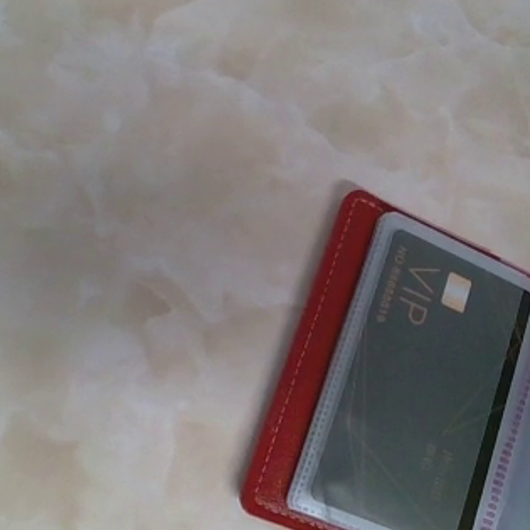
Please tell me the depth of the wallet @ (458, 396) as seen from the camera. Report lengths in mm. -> Its depth is about 203 mm.
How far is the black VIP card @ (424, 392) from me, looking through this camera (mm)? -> Its depth is about 200 mm.
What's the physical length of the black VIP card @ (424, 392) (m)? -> It measures roughly 0.085 m.
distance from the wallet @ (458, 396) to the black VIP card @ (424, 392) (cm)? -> They're about 1.2 cm apart.
